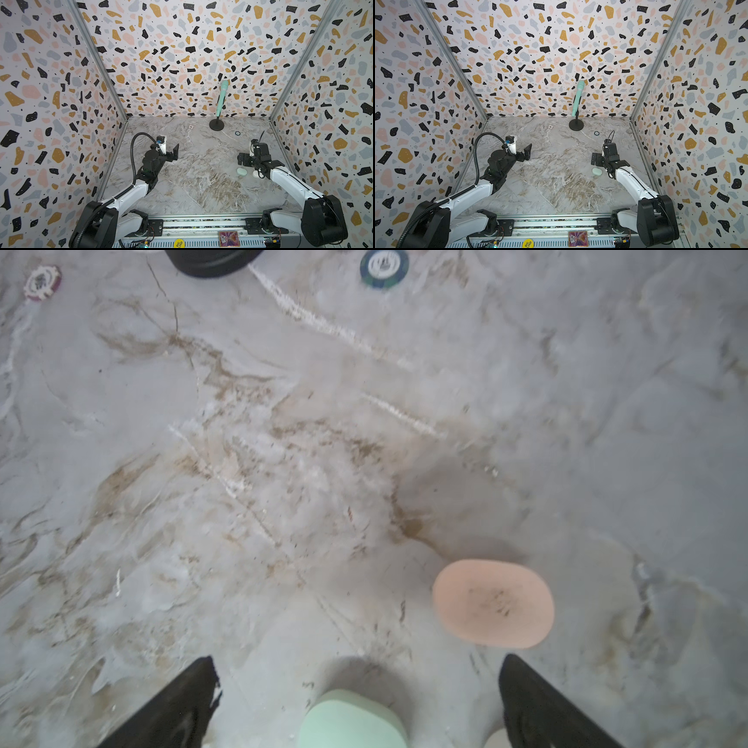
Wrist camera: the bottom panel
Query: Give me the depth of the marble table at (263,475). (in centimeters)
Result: It's 21.4 centimeters away.
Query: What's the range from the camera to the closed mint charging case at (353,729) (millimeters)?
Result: Its depth is about 155 millimeters.
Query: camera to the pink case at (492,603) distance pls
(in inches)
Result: Its depth is about 5.9 inches.
